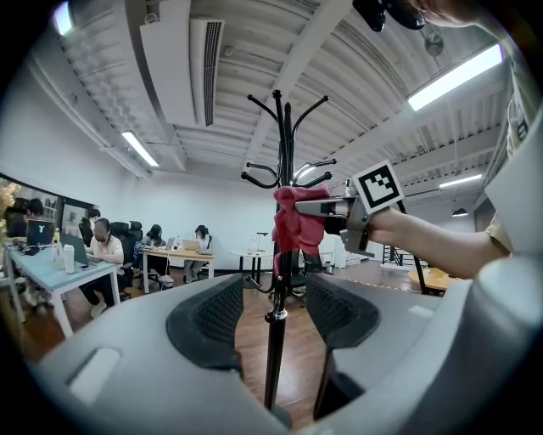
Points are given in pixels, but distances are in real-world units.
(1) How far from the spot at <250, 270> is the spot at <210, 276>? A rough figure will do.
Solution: Approx. 1.6m
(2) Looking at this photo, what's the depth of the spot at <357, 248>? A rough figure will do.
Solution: Approx. 0.2m
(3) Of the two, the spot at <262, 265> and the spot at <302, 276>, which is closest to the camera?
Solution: The spot at <302, 276>
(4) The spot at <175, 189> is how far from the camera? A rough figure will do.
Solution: Approx. 2.8m
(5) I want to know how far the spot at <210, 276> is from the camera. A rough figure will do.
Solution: Approx. 1.8m
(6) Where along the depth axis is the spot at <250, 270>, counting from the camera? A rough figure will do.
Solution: Approx. 3.2m
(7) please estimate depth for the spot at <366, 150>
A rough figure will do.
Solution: Approx. 1.9m
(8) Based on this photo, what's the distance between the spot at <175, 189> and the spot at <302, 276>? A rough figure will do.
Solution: Approx. 3.6m
